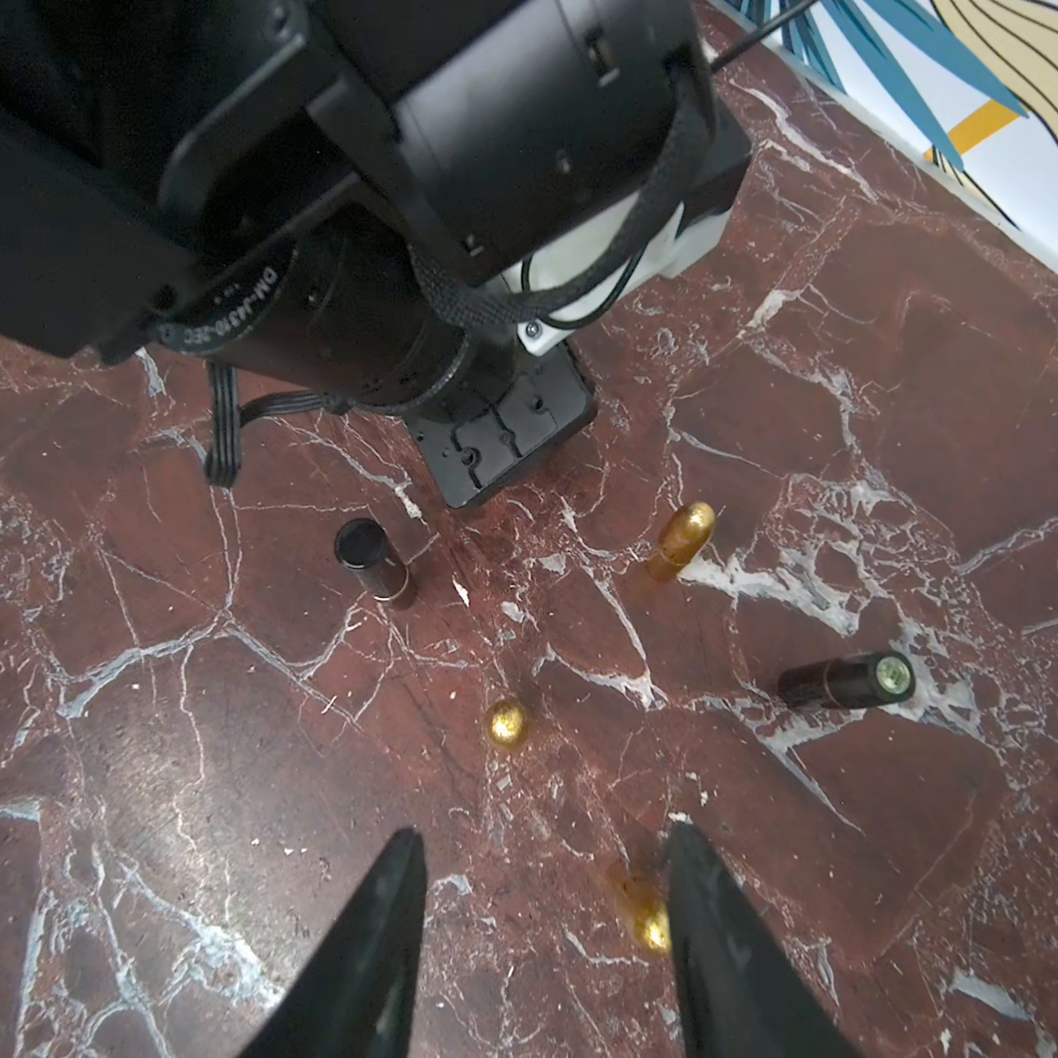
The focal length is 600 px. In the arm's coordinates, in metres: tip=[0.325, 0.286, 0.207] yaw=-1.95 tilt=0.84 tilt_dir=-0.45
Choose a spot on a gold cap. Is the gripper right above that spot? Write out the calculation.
Gold cap: pixel (690, 526)
Going straight down, the gripper lands at: (512, 804)
Gap right in the picture ≈ 0.068 m
Gap up in the picture ≈ 0.101 m
Picture right, in the arm's axes = (cos(yaw), sin(yaw)) = (cos(-1.95), sin(-1.95)) = (-0.370, -0.929)
Picture up, in the arm's axes = (-sin(yaw), cos(yaw)) = (0.929, -0.370)
Move = gap right * picture right + gap up * picture up = 0.068 * (-0.370, -0.929) + 0.101 * (0.929, -0.370) = (0.069, -0.101) m
Target = tip + move = (0.325, 0.286) + (0.069, -0.101) = (0.394, 0.185) m
Distance to move = sqrt(0.069^2 + (-0.101)^2) = 0.122 m
Lined up (within 0.02 m)? 0.122 >= 0.02, so no
